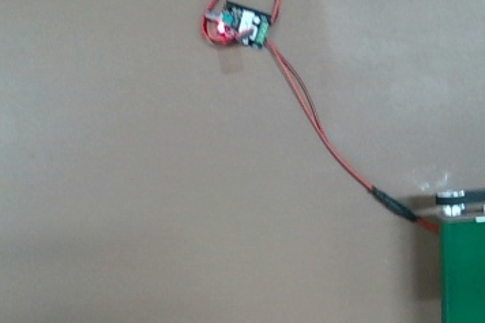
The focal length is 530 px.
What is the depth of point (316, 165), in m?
0.564
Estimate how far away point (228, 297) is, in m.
0.590
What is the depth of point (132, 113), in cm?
56.0
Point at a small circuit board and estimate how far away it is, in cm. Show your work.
Location: (247, 22)
Edge pixels: (221, 17), (266, 32)
Size in pixels = √((266 − 221)² + (32 − 17)²) = 47 px
Physical size ≈ 4.8 cm
Depth = focal length × physical size / size in pixels = 530 × 4.8 / 47 = 54.1 cm
